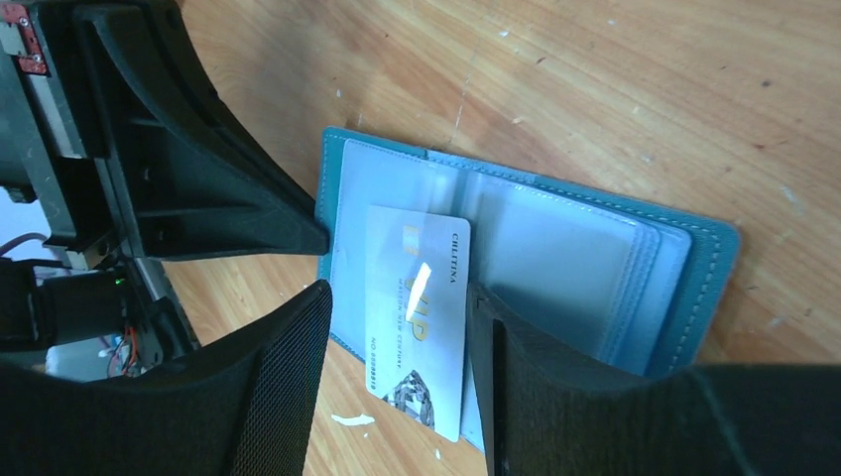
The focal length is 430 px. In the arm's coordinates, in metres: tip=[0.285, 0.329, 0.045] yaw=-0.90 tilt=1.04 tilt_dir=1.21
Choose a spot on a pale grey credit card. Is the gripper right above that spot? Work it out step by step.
Pale grey credit card: at (416, 242)
Where the gripper would land: (428, 286)
Gap right in the picture ≈ -0.006 m
Gap up in the picture ≈ 0.016 m
Picture right, in the arm's axes = (cos(yaw), sin(yaw)) = (cos(-0.90), sin(-0.90)) = (0.622, -0.783)
Picture up, in the arm's axes = (-sin(yaw), cos(yaw)) = (0.783, 0.622)
Move = gap right × picture right + gap up × picture up = -0.006 × (0.622, -0.783) + 0.016 × (0.783, 0.622) = (0.009, 0.015) m
Target = tip + move = (0.285, 0.329) + (0.009, 0.015) = (0.294, 0.344) m
Length of the move = √(0.009² + 0.015²) = 0.017 m
Lined up (within 0.02 m)? 0.017 < 0.02, so yes
